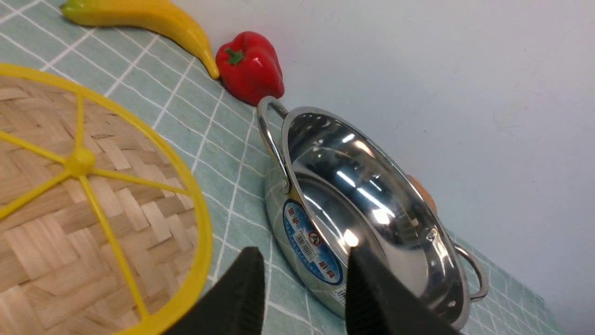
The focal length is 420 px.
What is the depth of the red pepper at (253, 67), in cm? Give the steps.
Physical size ≈ 7.3 cm
Edge pixels: (221, 78), (277, 59)
Size in the image = √((277 - 221)² + (78 - 59)²) = 59 px
Distance = focal length × physical size / size in the image = 420 × 7.3 / 59 = 52.0 cm
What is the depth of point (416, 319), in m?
0.079
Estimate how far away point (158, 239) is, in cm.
27.7
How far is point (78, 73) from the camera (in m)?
0.362
